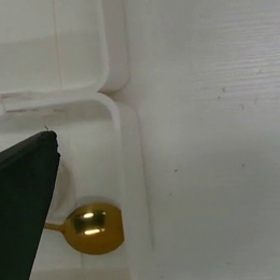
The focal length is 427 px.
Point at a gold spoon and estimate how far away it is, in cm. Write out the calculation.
Pixel: (92, 227)
Edges: (82, 206), (87, 253)
Size in the image = sqrt((87 - 82)^2 + (253 - 206)^2) = 47 px
Real size: about 3.5 cm
Depth = focal length * real size / size in the image = 427 * 3.5 / 47 = 31.8 cm
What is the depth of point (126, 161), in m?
0.247
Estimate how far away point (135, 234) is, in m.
0.245
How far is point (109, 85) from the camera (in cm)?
26.0
